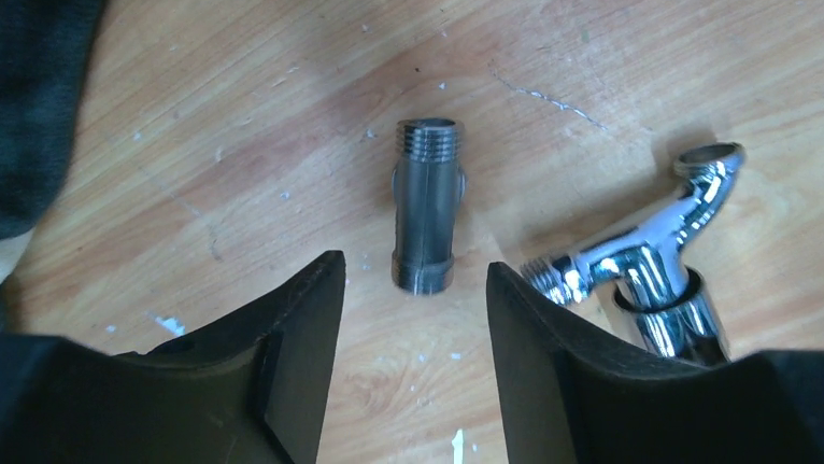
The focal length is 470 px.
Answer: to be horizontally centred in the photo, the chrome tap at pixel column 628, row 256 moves left.
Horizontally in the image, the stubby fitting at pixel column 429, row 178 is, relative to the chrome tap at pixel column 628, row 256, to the left.
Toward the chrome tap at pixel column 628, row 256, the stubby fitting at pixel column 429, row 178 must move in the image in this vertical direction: down.
